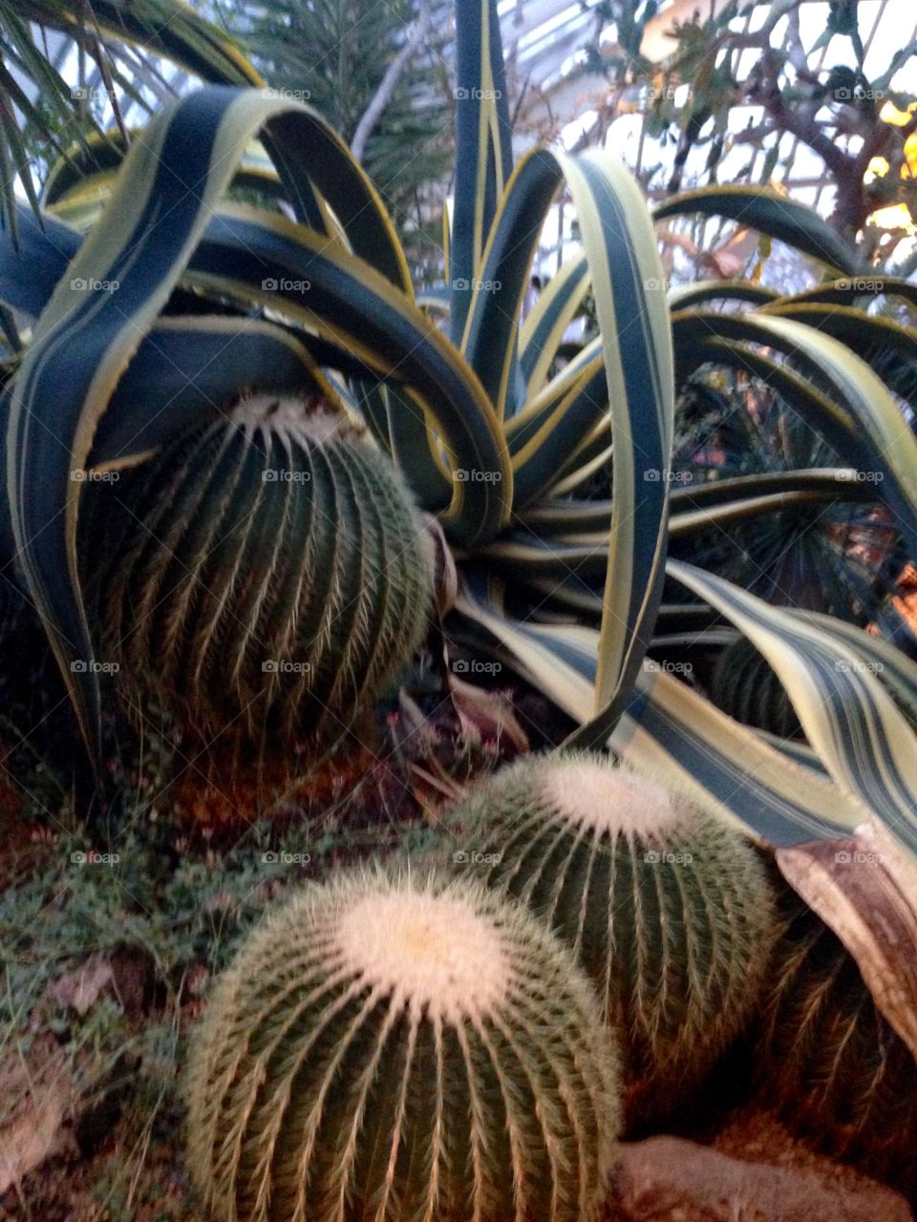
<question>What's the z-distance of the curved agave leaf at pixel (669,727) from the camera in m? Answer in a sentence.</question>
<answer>Measured from the camera, the curved agave leaf at pixel (669,727) is 1.77 m away.</answer>
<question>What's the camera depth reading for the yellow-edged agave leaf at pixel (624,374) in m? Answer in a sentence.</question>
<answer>Relative to the camera, the yellow-edged agave leaf at pixel (624,374) sits at a depth of 1.62 m.</answer>
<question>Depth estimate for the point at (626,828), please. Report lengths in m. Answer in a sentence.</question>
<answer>In this image, the depth of the point at (626,828) is roughly 1.42 m.</answer>
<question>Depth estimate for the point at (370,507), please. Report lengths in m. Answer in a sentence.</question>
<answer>The distance between the lens and the point at (370,507) is 1.58 m.</answer>
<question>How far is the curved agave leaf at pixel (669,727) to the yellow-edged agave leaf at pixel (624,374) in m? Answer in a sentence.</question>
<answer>A string stretched from the curved agave leaf at pixel (669,727) to the yellow-edged agave leaf at pixel (624,374) would measure 0.47 m.</answer>
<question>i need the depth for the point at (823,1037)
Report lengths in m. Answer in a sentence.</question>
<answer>The range from the camera to the point at (823,1037) is 1.46 m.</answer>
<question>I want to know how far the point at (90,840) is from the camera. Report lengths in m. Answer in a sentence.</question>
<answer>The point at (90,840) lies at roughly 1.58 m from the camera.</answer>
